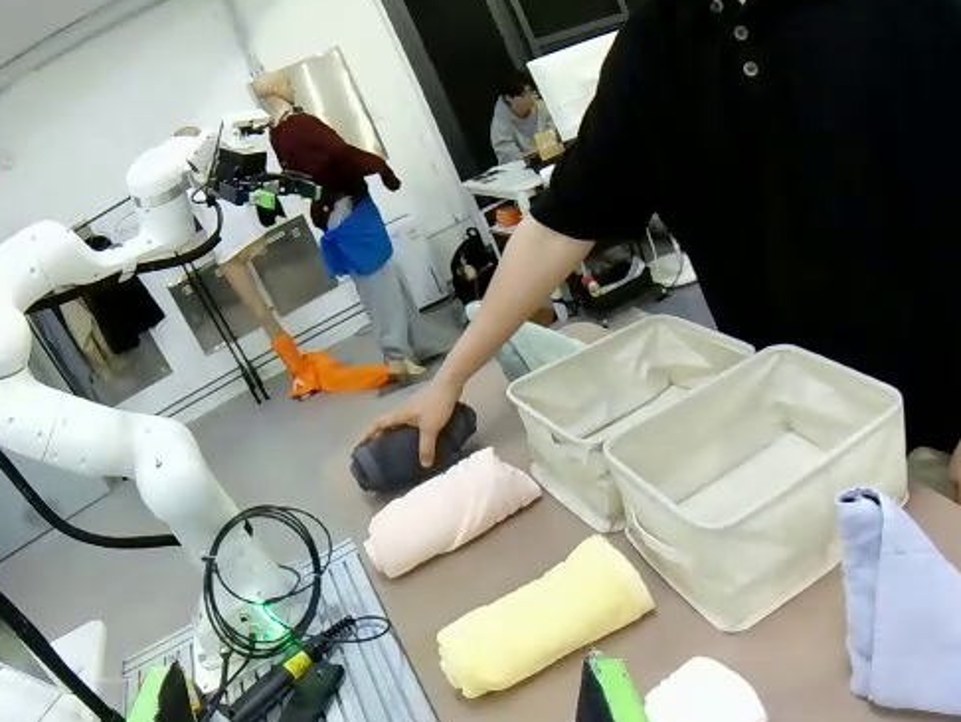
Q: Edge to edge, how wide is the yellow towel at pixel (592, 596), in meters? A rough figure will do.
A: approximately 0.08 m
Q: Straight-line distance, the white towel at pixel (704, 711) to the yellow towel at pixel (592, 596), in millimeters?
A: approximately 194 mm
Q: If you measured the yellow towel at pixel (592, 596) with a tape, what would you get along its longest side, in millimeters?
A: approximately 218 mm
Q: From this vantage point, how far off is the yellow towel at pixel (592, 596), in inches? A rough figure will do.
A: approximately 27 in
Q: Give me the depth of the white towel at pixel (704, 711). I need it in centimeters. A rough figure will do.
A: approximately 52 cm
